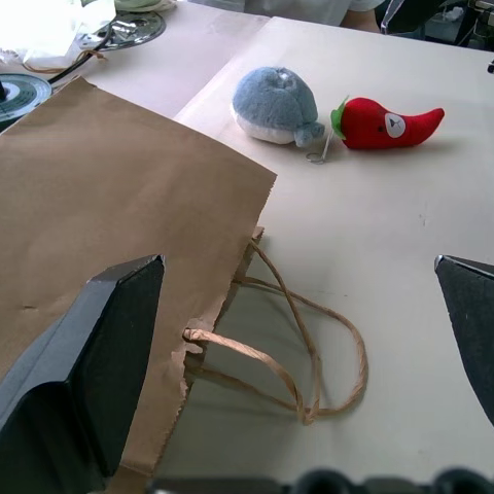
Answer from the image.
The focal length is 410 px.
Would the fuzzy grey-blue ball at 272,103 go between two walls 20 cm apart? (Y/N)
Y
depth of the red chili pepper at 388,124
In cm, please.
Its depth is about 37.8 cm.
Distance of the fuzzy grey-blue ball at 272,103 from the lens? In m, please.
The camera is 0.363 m from the fuzzy grey-blue ball at 272,103.
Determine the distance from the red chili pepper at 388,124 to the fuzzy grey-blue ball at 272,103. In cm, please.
My estimate is 11.0 cm.
